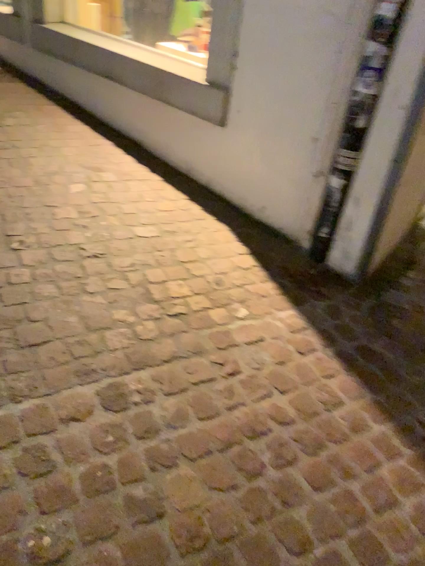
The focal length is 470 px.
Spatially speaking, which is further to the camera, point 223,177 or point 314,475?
point 223,177

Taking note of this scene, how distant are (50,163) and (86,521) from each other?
2.00m

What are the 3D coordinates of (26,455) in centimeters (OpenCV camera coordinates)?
(-49, 48, 125)

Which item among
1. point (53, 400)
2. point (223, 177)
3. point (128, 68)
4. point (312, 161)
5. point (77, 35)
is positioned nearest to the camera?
point (53, 400)

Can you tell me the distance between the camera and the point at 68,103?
332cm

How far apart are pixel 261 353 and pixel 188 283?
0.47 m

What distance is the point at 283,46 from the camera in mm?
2080

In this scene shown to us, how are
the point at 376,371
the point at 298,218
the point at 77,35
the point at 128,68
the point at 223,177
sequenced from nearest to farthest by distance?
the point at 376,371
the point at 298,218
the point at 223,177
the point at 128,68
the point at 77,35

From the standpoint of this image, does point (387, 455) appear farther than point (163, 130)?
No

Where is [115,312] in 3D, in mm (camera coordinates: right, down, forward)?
(-365, 132, 1770)

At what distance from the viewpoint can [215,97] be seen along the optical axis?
241 cm

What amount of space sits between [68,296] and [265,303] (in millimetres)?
808

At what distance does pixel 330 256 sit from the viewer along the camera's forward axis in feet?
7.49

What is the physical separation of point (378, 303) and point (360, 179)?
58 centimetres

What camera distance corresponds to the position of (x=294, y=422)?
1510mm

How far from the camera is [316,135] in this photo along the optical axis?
6.93 ft

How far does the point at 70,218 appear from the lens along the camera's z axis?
2.21 metres

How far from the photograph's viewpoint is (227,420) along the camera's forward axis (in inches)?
57.9

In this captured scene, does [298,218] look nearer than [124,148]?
Yes

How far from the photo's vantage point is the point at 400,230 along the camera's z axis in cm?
305

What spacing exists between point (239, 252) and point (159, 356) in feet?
2.70

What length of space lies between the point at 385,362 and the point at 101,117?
7.76 feet

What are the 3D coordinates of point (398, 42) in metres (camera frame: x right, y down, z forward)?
(0.70, -0.88, 1.76)
